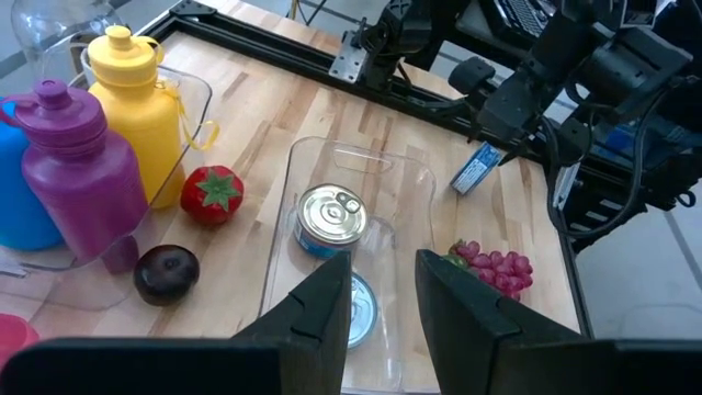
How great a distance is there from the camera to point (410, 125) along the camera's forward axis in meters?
0.647

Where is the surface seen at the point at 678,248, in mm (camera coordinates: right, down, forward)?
(1909, 279, 2066)

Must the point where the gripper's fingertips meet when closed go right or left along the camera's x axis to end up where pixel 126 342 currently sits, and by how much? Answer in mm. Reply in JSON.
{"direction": "left", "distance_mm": 33}

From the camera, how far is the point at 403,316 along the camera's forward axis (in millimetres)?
413

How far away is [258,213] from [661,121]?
716 mm

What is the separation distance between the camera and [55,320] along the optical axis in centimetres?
31.6

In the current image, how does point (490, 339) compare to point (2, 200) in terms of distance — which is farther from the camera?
point (2, 200)

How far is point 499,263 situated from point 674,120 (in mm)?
469

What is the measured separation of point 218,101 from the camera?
0.547 m

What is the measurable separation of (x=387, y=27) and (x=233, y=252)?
0.402 meters

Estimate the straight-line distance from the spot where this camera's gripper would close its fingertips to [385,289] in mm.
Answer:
332

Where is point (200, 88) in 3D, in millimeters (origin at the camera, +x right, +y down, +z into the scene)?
(-175, -128, 402)

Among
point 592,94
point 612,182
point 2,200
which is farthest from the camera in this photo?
point 612,182

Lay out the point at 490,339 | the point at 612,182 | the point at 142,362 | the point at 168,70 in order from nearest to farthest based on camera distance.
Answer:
1. the point at 142,362
2. the point at 490,339
3. the point at 168,70
4. the point at 612,182

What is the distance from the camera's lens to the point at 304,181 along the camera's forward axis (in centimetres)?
49.7

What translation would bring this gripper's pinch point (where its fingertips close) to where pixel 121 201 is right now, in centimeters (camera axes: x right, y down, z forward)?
(-20.2, -1.9, 18.1)

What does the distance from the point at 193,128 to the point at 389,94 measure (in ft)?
1.254

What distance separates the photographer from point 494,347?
0.061m

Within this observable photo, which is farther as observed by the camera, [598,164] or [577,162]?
[598,164]

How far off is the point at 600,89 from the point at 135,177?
447 millimetres

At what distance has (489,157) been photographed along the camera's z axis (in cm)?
51.2

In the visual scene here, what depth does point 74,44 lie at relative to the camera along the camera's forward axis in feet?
0.988

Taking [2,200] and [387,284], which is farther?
[387,284]

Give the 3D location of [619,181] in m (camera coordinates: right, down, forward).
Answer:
(0.515, -0.038, 0.682)

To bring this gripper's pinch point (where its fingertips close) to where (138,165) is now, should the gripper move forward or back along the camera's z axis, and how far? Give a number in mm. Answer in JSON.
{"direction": "forward", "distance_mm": 195}

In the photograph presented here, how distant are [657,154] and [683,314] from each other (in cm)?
165.9

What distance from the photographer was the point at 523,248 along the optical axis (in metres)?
0.534
